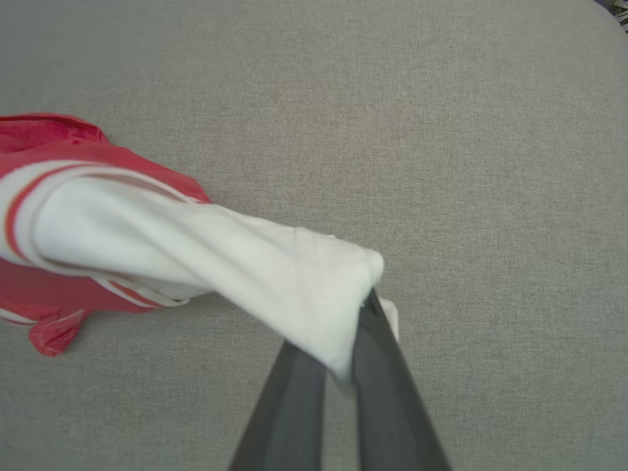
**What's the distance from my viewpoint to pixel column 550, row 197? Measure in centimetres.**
24.1 cm

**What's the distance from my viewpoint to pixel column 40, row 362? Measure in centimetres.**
23.1 cm

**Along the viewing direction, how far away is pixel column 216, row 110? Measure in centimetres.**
27.0 cm

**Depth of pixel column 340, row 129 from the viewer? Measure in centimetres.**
26.0 cm

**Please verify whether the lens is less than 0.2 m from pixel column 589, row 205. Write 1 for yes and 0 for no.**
0

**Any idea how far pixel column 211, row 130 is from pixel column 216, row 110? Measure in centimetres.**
2.0 cm

